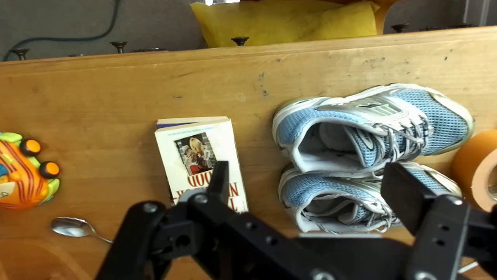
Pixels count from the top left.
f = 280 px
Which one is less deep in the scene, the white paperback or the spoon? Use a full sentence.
Comparing how far the white paperback and the spoon are from the camera, the nearer is the white paperback.
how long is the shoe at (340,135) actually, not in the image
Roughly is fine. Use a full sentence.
The estimate for the length of the shoe at (340,135) is 25 cm.
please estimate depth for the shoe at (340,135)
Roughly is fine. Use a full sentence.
The distance from the camera to the shoe at (340,135) is 38 cm.
